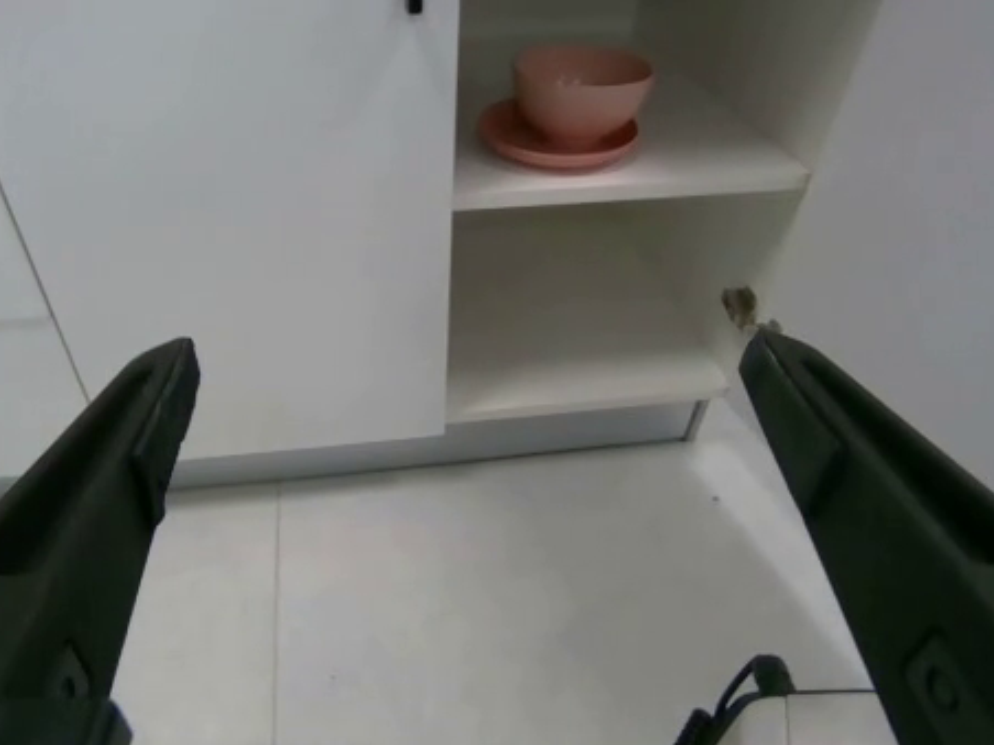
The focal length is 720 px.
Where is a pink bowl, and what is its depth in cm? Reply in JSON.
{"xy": [566, 104], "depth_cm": 69.7}
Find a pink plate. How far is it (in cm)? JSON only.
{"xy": [517, 141], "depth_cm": 72.9}
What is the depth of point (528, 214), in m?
1.120
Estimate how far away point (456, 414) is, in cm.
85.6
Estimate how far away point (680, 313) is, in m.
0.973
